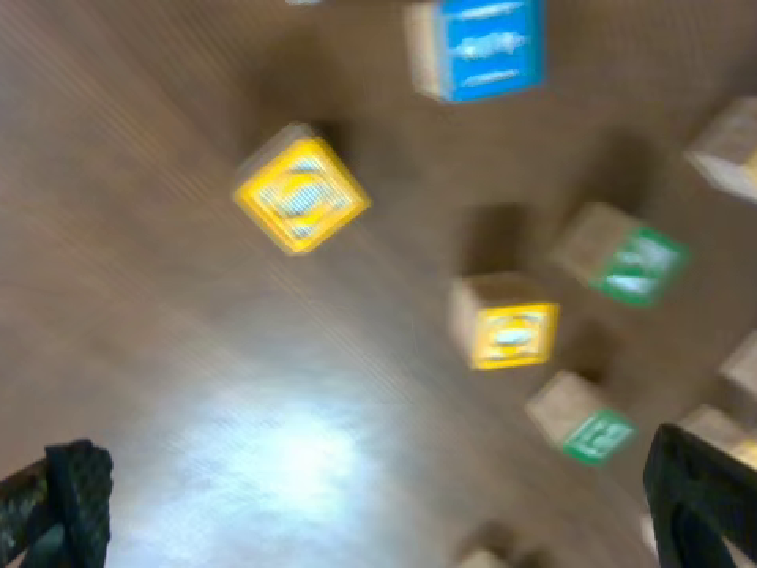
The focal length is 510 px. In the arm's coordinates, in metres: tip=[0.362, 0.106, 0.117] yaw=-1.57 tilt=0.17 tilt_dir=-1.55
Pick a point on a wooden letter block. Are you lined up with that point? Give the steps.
Wooden letter block: at (503, 313)
Spot straight below the gripper: (304, 231)
Gap right in the image ≈ 0.077 m
Gap up in the image ≈ -0.028 m
Image right, in the arm's axes = (cos(yaw), sin(yaw)) = (cos(-1.57), sin(-1.57)) = (0.001, -1.000)
Image up, in the arm's axes = (-sin(yaw), cos(yaw)) = (1.000, 0.001)
Move = gap right * image right + gap up * image up = 0.077 * (0.001, -1.000) + (-0.028) * (1.000, 0.001) = (-0.028, -0.077) m
New position = tip + move = (0.362, 0.106) + (-0.028, -0.077) = (0.334, 0.029) m
Distance to move = sqrt((-0.028)^2 + (-0.077)^2) = 0.082 m
Lined up (within 0.02 m)? 0.082 >= 0.02, so no
